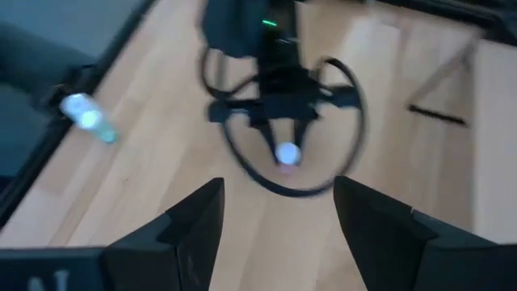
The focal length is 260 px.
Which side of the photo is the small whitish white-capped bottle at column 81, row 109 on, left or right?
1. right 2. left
2.

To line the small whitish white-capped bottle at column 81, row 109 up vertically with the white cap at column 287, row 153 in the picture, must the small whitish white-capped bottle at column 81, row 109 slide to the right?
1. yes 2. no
1.

